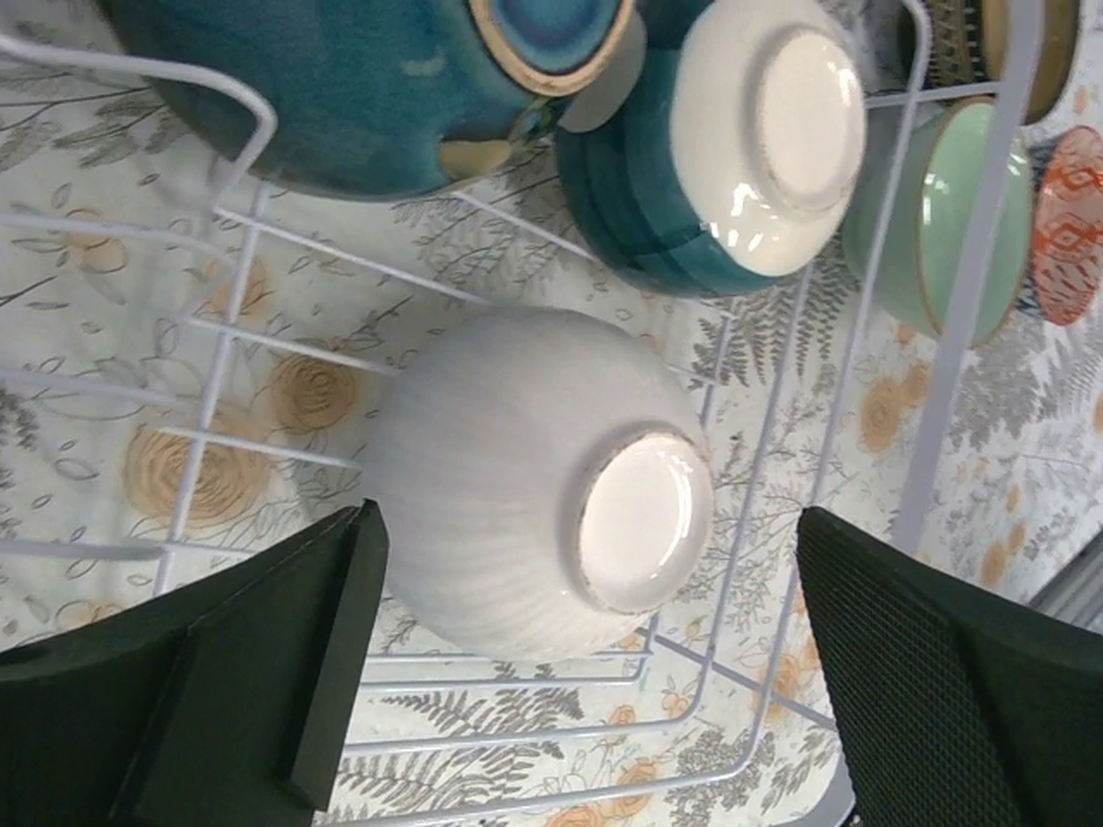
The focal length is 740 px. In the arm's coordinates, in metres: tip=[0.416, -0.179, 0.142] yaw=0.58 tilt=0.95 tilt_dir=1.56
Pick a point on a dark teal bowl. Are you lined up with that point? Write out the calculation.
Dark teal bowl: at (412, 87)
Where the gripper would land if lowered straight down: (446, 468)
Error right in the picture ≈ -0.026 m
Error up in the picture ≈ 0.081 m
Picture right, in the arm's axes = (cos(yaw), sin(yaw)) = (cos(0.58), sin(0.58)) = (0.836, 0.548)
Picture up, in the arm's axes = (-sin(yaw), cos(yaw)) = (-0.548, 0.836)
Move = error right · picture right + error up · picture up = -0.026 · (0.836, 0.548) + 0.081 · (-0.548, 0.836) = (-0.066, 0.053) m
New position = tip + move = (0.416, -0.179) + (-0.066, 0.053) = (0.350, -0.126) m
Distance to move = √((-0.066)² + 0.053²) = 0.085 m
Lined up (within 0.02 m)? 0.085 ≥ 0.02, so no
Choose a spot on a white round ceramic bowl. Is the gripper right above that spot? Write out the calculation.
White round ceramic bowl: at (540, 483)
Where the gripper would land if lowered straight down: (446, 468)
Error right in the picture ≈ 0.018 m
Error up in the picture ≈ -0.003 m
Picture right, in the arm's axes = (cos(yaw), sin(yaw)) = (cos(0.58), sin(0.58)) = (0.836, 0.548)
Picture up, in the arm's axes = (-sin(yaw), cos(yaw)) = (-0.548, 0.836)
Move = error right · picture right + error up · picture up = 0.018 · (0.836, 0.548) + (-0.003) · (-0.548, 0.836) = (0.017, 0.007) m
New position = tip + move = (0.416, -0.179) + (0.017, 0.007) = (0.433, -0.172) m
Distance to move = √(0.017² + 0.007²) = 0.018 m
Lined up (within 0.02 m)? 0.018 < 0.02, so yes
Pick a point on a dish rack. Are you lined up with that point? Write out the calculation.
Dish rack: at (112, 552)
Where the gripper would land if lowered straight down: (446, 468)
Error right in the picture ≈ -0.071 m
Error up in the picture ≈ -0.028 m
Picture right, in the arm's axes = (cos(yaw), sin(yaw)) = (cos(0.58), sin(0.58)) = (0.836, 0.548)
Picture up, in the arm's axes = (-sin(yaw), cos(yaw)) = (-0.548, 0.836)
Move = error right · picture right + error up · picture up = -0.071 · (0.836, 0.548) + (-0.028) · (-0.548, 0.836) = (-0.044, -0.062) m
New position = tip + move = (0.416, -0.179) + (-0.044, -0.062) = (0.372, -0.241) m
Distance to move = √((-0.044)² + (-0.062)²) = 0.076 m
Lined up (within 0.02 m)? 0.076 ≥ 0.02, so no
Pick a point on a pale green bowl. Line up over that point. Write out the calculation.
Pale green bowl: at (950, 138)
Where the gripper would land if lowered straight down: (446, 468)
Error right in the picture ≈ 0.263 m
Error up in the picture ≈ 0.126 m
Picture right, in the arm's axes = (cos(yaw), sin(yaw)) = (cos(0.58), sin(0.58)) = (0.836, 0.548)
Picture up, in the arm's axes = (-sin(yaw), cos(yaw)) = (-0.548, 0.836)
Move = error right · picture right + error up · picture up = 0.263 · (0.836, 0.548) + 0.126 · (-0.548, 0.836) = (0.151, 0.249) m
New position = tip + move = (0.416, -0.179) + (0.151, 0.249) = (0.567, 0.070) m
Distance to move = √(0.151² + 0.249²) = 0.291 m
Lined up before the move (within 0.02 m)? 0.291 ≥ 0.02, so no
